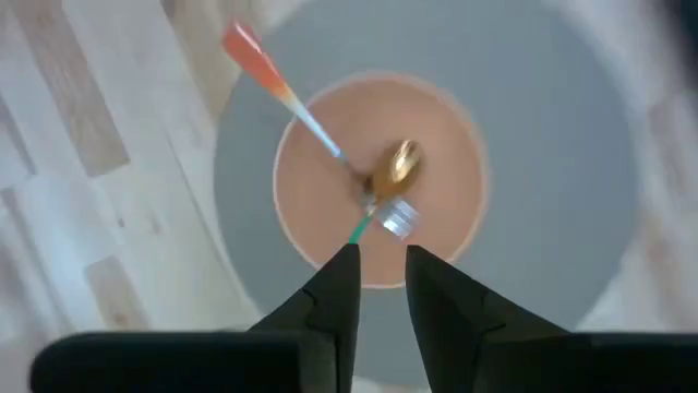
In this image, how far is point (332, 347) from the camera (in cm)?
5.3

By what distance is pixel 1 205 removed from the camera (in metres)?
0.34

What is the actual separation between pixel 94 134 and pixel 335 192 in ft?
0.78

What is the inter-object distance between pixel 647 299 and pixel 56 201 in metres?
0.55

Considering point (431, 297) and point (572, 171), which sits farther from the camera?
point (572, 171)

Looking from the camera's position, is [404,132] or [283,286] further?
[283,286]

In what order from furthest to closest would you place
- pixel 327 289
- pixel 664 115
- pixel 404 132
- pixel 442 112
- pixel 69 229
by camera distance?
pixel 69 229, pixel 664 115, pixel 404 132, pixel 442 112, pixel 327 289

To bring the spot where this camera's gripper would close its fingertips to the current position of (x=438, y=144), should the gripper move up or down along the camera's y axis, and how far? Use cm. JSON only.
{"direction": "up", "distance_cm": 5.8}

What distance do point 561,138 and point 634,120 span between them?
0.208 feet

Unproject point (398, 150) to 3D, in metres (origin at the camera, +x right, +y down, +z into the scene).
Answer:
(0.039, -0.040, 0.282)

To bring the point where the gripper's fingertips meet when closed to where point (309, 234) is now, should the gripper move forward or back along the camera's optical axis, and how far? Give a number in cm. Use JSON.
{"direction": "forward", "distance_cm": 15.4}

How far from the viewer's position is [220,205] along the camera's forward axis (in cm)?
32.4

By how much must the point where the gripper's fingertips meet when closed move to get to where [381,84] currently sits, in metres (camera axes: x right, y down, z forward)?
(0.010, -0.097, 0.130)

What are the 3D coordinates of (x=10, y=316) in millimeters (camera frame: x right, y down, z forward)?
(-331, 113, 341)

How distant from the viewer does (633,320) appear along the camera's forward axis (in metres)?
0.31

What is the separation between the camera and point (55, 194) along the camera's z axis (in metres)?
0.33

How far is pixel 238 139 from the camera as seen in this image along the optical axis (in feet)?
1.05

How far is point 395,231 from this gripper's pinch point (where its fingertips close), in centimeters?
17.3

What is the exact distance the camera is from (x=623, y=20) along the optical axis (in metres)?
0.30

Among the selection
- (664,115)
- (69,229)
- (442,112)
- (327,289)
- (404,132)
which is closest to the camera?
(327,289)

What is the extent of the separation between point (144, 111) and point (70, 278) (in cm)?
17.6

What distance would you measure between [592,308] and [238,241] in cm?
32.3

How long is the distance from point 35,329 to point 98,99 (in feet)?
0.76

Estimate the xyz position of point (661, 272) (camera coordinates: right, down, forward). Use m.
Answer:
(0.271, 0.063, 0.305)

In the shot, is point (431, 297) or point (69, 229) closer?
point (431, 297)

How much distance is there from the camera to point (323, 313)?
6.4cm

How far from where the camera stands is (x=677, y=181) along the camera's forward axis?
300 mm
